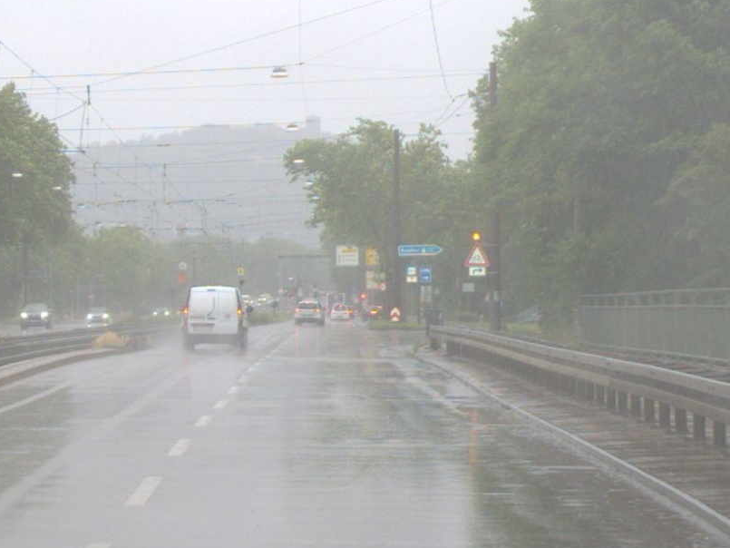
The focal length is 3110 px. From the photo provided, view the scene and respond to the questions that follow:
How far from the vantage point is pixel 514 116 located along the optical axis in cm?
7989

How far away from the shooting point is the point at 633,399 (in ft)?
119

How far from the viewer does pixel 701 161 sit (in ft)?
245

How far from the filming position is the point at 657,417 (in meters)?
32.2
